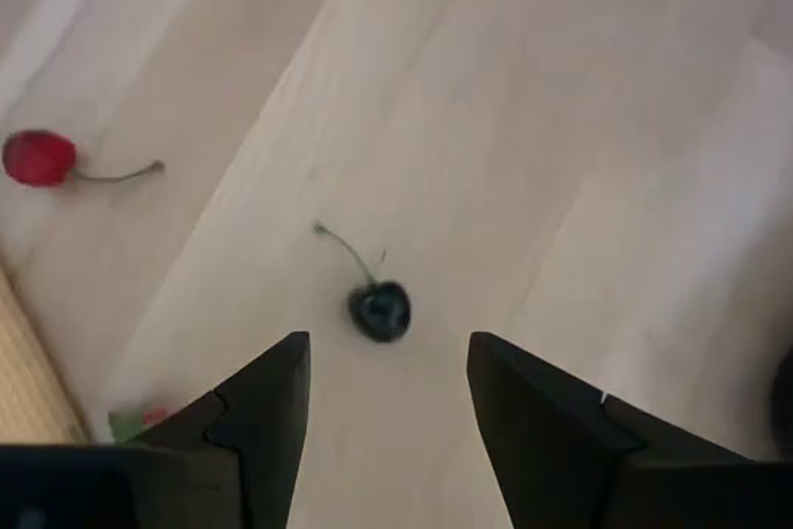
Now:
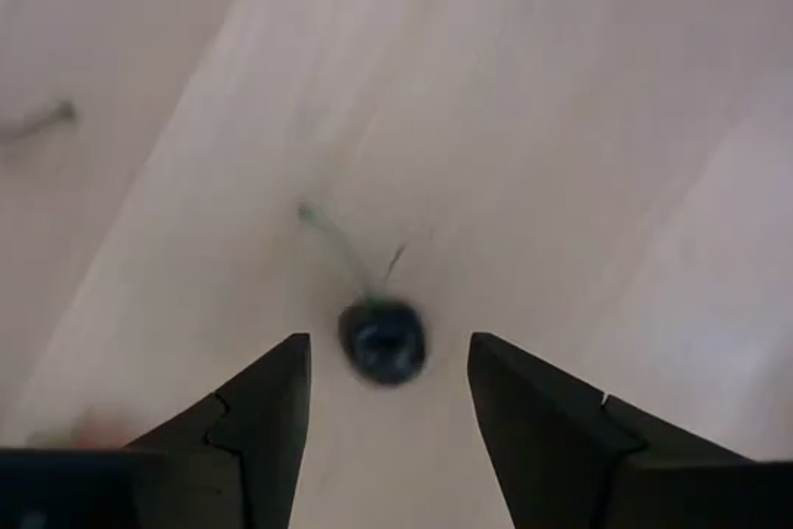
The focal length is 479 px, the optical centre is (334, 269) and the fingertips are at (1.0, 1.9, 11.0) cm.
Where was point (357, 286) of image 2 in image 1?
[359, 272]
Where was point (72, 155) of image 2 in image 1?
[160, 194]
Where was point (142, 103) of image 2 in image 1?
[207, 160]
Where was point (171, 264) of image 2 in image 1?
[225, 270]
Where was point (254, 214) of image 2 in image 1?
[283, 232]
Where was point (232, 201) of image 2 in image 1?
[267, 224]
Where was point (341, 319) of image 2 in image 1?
[347, 298]
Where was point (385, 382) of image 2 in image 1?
[381, 340]
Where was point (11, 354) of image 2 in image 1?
[108, 341]
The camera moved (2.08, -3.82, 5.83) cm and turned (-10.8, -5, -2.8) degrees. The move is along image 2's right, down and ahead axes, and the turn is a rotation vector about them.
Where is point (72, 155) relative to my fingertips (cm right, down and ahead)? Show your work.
Same point in image 1: (160, 194)
Lens distortion: small
Corrected for the turn = (160, 194) rotated by (10.8, 5, 2.8) degrees = (205, 93)
Disparity in x = 205 − 72 = 133 px
Pixels from centre = 205 − 334 = -129 px
Depth = (focal length × move right − pixels from centre × move ahead) ÷ disparity = (479 × 2.08 − (-129) × 5.83) ÷ 133 = (996.32 − (-752.07)) ÷ 133 = 1748.39 ÷ 133 = 13.1 cm
Right of the camera = (x − centre x) × depth ÷ focal length = (72 − 334) × 13.1 ÷ 479 = -7.2 cm
Down from the camera = (y − centre y) × depth ÷ focal length = (155 − 269) × 13.1 ÷ 479 = -3.1 cm
From the fingertips = (right, down, depth) − fingertips = (-7.2, -3.1, 13.1) − (1.0, 1.9, 11.0) = (-8.2, -5.0, 2.1) cm
Would the fingertips close on that exact spot? no
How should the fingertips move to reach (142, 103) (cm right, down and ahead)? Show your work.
Same point in image 1: (207, 160)
Lens distortion: small
Corrected for the turn = (207, 160) rotated by (10.8, 5, 2.8) degrees = (252, 57)
Disparity in x = 252 − 142 = 110 px
Pixels from centre = 252 − 334 = -82 px
Depth = (focal length × move right − pixels from centre × move ahead) ÷ disparity = (479 × 2.08 − (-82) × 5.83) ÷ 110 = (996.32 − (-478.06)) ÷ 110 = 1474.38 ÷ 110 = 13.4 cm
Right of the camera = (x − centre x) × depth ÷ focal length = (142 − 334) × 13.4 ÷ 479 = -5.4 cm
Down from the camera = (y − centre y) × depth ÷ focal length = (103 − 269) × 13.4 ÷ 479 = -4.6 cm
From the fingertips = (right, down, depth) − fingertips = (-5.4, -4.6, 13.4) − (1.0, 1.9, 11.0) = (-6.4, -6.5, 2.4) cm
Would the fingertips close on that exact spot? no
